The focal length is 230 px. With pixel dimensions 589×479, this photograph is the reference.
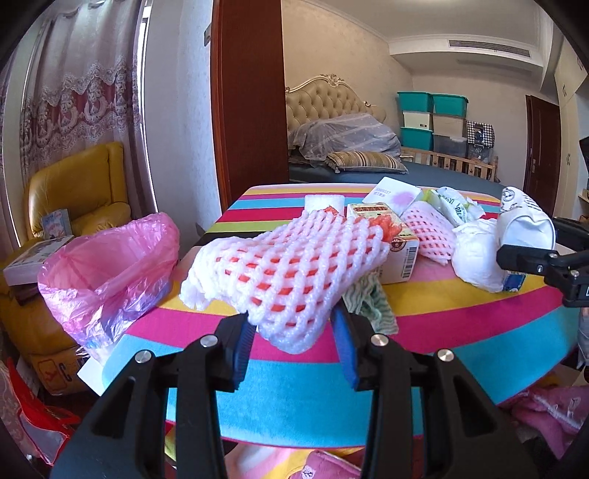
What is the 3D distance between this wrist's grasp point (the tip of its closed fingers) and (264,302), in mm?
42

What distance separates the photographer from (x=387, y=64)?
2630 mm

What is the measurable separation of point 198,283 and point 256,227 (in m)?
0.26

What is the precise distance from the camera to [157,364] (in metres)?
0.06

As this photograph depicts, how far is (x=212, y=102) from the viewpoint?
24.67 inches

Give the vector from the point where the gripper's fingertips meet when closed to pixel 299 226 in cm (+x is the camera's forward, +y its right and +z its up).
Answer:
(0.4, 0.3, 4.4)

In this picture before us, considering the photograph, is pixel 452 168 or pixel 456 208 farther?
pixel 452 168

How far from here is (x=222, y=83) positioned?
57.5cm

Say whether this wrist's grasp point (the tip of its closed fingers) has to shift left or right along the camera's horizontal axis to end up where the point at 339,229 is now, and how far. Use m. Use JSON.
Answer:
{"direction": "right", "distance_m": 0.025}

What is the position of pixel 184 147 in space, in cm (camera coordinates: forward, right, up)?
(122.3, -68.5, 59.2)

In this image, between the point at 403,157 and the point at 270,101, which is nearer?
the point at 270,101

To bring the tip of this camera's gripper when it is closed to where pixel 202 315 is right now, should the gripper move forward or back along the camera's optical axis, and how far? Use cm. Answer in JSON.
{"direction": "forward", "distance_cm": 5.9}

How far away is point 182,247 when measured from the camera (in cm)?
153.1

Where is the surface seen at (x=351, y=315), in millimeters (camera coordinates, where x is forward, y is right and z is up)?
(97, 26, -33)

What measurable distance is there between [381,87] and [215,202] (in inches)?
129.45

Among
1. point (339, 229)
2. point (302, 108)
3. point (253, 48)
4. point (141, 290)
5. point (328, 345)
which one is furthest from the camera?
point (302, 108)

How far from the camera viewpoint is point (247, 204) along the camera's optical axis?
0.48 m

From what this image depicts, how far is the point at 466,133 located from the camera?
2.27 metres

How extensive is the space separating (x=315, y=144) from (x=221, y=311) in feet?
5.74

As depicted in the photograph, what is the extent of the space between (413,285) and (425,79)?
188.10 inches

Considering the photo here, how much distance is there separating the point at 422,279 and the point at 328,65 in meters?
2.85

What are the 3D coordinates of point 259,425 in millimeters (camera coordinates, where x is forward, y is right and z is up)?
(103, -21, -110)

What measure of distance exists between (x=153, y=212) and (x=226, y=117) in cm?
111.0

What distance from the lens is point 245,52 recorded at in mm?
563

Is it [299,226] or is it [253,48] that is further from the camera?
[253,48]

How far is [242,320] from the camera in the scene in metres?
0.09

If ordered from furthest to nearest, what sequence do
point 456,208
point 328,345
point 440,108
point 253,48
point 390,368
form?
point 440,108
point 253,48
point 456,208
point 328,345
point 390,368
